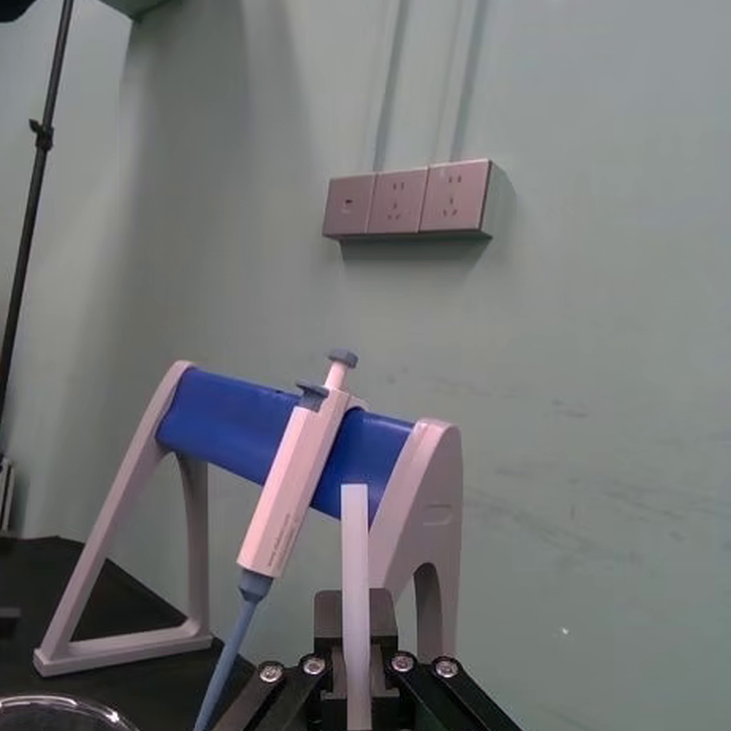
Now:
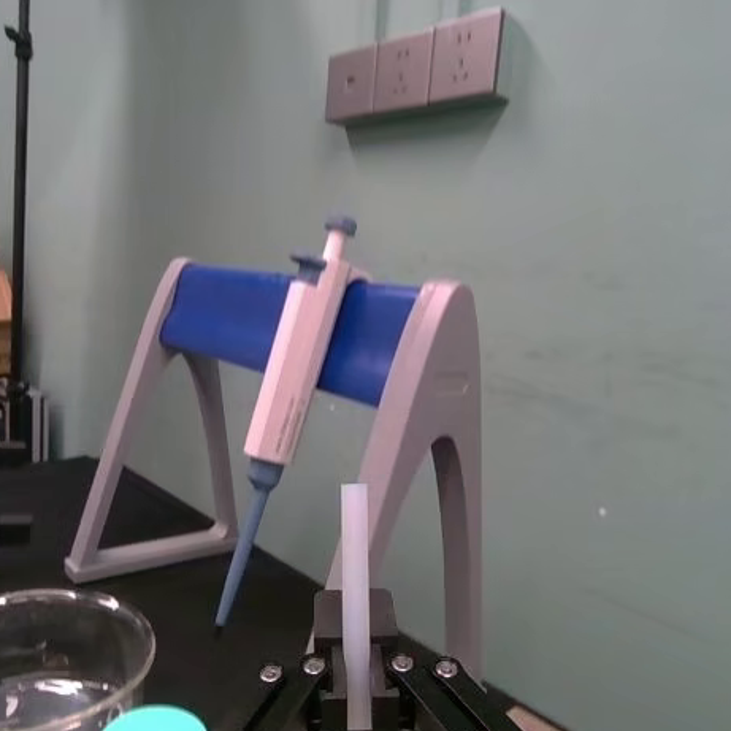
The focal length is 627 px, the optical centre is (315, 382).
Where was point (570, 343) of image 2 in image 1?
[539, 464]
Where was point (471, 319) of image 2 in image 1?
[458, 457]
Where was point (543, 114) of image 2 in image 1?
[522, 254]
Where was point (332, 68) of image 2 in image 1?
[331, 190]
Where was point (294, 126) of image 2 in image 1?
[291, 235]
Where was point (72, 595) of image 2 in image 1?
[71, 703]
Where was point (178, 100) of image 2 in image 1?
[182, 198]
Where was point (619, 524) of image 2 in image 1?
[581, 645]
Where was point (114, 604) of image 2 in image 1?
[114, 717]
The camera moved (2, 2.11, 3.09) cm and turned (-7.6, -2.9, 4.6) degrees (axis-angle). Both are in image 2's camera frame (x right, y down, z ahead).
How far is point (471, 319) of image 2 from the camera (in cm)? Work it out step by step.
In image 1: (458, 457)
Lens distortion: small
With the camera's turn undone = (458, 457) rotated by (7.6, 2.9, -4.6) degrees = (493, 361)
Shift in y = 361 - 319 = 42 px
Pixels from centre = 361 - 382 = -21 px
Depth = (focal length * move down - pixels from centre * move ahead) / shift = (627 * 2.11 - (-21) * 3.09) / 42 = (1322.97 - (-64.89)) / 42 = 1387.86 / 42 = 33.0 cm
